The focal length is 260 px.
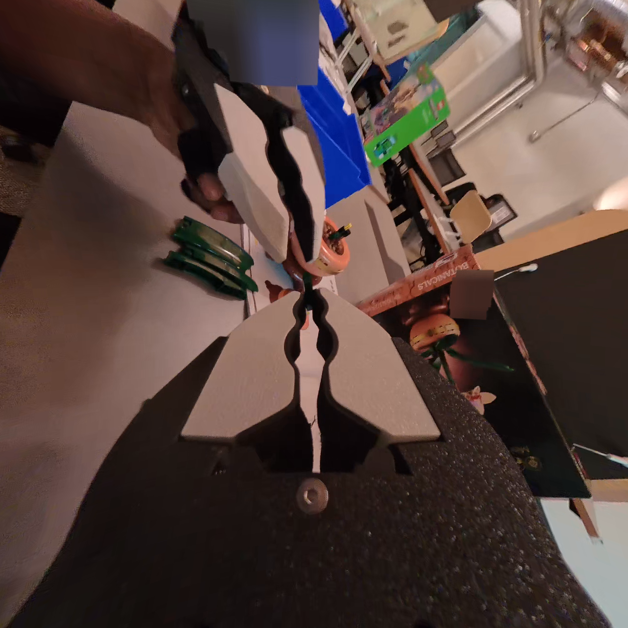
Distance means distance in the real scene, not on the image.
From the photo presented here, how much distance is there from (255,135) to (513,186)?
5638 millimetres

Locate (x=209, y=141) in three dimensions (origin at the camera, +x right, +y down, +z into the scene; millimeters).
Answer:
(-54, -89, 136)

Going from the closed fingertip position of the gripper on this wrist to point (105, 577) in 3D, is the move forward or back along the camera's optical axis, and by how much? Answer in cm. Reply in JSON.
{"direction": "back", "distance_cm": 10.3}

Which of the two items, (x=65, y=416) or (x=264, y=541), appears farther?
(x=65, y=416)

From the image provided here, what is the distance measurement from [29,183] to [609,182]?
5.780m

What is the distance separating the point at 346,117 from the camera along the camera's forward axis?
0.529m

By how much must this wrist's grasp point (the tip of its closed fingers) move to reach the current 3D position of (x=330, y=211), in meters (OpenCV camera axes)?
(0.034, -0.197, 0.390)

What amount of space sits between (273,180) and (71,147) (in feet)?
0.635

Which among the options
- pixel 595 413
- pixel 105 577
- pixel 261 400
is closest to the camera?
pixel 105 577

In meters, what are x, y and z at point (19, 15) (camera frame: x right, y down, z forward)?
(-0.189, -0.191, 0.169)

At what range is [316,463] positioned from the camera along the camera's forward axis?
0.265 m

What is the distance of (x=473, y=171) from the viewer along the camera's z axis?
15.444 ft

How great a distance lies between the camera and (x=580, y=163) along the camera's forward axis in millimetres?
3789

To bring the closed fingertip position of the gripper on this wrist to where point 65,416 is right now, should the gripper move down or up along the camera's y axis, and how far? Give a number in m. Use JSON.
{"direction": "down", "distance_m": 0.069}

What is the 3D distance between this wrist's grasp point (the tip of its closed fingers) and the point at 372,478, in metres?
0.102

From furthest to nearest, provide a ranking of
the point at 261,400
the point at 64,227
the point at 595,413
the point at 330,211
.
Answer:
1. the point at 330,211
2. the point at 595,413
3. the point at 64,227
4. the point at 261,400

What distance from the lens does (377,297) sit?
41.2 cm

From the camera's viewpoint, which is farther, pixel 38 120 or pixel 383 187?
pixel 383 187

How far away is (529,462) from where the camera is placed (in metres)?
0.257

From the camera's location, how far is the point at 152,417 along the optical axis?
0.219 ft

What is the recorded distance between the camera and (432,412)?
69 mm

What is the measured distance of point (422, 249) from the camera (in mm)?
3558

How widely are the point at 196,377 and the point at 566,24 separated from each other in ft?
18.480

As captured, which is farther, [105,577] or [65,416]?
[65,416]

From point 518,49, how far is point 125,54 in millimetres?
6558

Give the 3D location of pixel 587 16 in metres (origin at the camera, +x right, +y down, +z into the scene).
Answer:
(3.425, -3.725, 3.303)

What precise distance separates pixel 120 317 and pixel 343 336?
6.93 inches
